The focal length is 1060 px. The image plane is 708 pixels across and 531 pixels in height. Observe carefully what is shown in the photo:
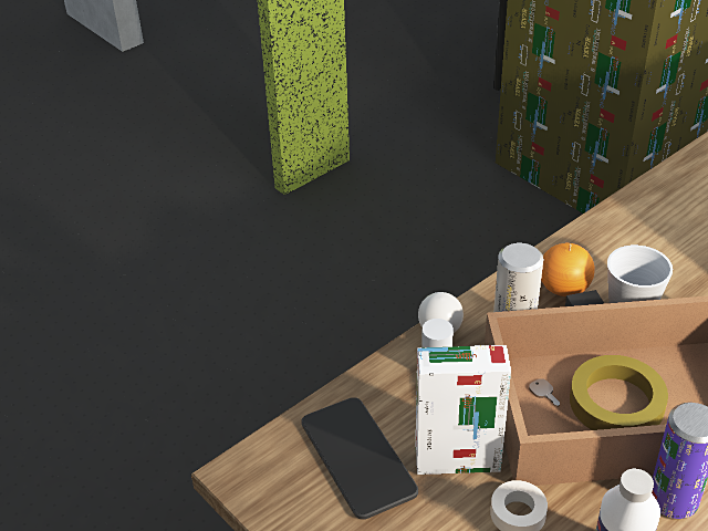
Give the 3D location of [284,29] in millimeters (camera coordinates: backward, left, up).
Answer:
(-2291, 150, 512)

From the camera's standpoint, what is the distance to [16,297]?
2313 millimetres

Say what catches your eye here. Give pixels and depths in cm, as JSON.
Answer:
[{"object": "key", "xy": [543, 391], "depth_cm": 125.8}, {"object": "box", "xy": [461, 408], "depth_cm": 110.6}]

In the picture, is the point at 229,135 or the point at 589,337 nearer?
the point at 589,337

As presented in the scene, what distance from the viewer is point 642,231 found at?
148.5cm

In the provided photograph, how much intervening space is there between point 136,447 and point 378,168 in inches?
39.00

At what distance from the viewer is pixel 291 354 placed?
2160 millimetres

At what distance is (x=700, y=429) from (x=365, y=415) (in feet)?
1.248

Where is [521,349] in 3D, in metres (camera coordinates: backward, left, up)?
(-1.295, -0.205, -0.102)

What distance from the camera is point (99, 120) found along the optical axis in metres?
2.834

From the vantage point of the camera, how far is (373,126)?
2.776 metres

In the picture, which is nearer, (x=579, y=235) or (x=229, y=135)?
(x=579, y=235)

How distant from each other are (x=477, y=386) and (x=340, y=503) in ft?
0.681

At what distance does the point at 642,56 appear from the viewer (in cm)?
212.8

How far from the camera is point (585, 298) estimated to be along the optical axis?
1.328m

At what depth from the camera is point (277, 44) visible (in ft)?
7.541

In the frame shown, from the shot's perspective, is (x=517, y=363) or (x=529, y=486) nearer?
(x=529, y=486)

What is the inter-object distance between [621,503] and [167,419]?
1204 millimetres
